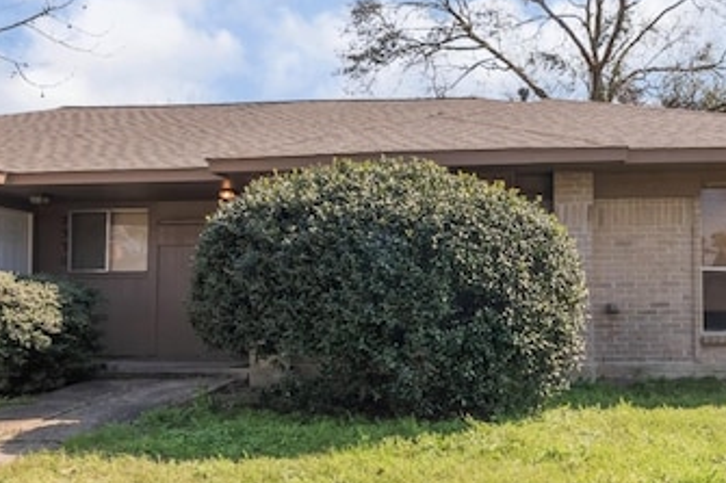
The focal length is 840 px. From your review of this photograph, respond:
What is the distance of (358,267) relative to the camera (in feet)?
23.5

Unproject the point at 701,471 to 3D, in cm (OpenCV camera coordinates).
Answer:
(209, 142, 502)

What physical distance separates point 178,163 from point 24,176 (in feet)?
6.23

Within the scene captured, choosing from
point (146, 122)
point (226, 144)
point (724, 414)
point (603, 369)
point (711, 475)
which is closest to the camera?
point (711, 475)

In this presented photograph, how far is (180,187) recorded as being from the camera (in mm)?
11831

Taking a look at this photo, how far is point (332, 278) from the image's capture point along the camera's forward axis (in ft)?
23.8

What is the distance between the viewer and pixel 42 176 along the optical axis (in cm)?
1114

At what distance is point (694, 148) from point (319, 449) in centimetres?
536

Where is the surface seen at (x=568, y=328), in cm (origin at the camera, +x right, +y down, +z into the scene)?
(186, 78, 745)

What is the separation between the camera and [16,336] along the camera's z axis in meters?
9.33

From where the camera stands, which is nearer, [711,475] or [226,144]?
[711,475]

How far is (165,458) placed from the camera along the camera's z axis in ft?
19.9

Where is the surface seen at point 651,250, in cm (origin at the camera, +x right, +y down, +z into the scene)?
(331, 10, 941)

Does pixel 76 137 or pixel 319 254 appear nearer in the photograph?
pixel 319 254

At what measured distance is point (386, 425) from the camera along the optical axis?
6.83 metres

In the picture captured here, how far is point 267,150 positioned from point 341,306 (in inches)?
163

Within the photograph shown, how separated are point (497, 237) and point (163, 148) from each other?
21.5 feet

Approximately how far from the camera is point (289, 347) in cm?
740

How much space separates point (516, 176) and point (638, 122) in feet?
6.79

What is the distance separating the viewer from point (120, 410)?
8508 millimetres

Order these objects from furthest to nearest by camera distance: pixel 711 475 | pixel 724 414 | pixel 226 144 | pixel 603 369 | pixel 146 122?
pixel 146 122, pixel 226 144, pixel 603 369, pixel 724 414, pixel 711 475

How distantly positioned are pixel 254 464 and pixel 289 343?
1.79 meters

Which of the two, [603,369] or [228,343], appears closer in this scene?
[228,343]
